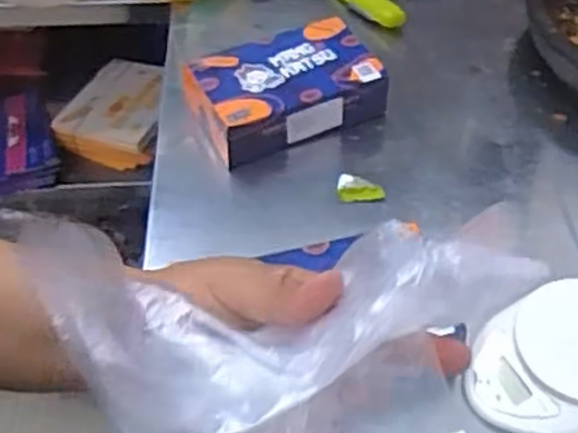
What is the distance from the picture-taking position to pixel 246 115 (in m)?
0.779

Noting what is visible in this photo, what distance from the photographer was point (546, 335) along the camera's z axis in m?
0.655

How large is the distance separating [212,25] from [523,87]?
0.373 meters

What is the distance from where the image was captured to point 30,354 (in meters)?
0.431

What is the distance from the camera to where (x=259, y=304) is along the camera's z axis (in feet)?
1.178

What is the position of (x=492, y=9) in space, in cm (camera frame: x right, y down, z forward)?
(24.6, -25.0, 98.1)

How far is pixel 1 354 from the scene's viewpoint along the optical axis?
434mm

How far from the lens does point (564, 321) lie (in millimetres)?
659

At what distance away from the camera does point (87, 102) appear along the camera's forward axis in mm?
1309

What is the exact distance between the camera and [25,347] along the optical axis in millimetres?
431

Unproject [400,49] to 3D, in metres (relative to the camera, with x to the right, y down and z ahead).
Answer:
(0.130, -0.194, 0.951)

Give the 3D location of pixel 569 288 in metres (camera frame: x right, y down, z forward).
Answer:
(0.230, 0.059, 0.678)

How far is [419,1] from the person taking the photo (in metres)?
1.017
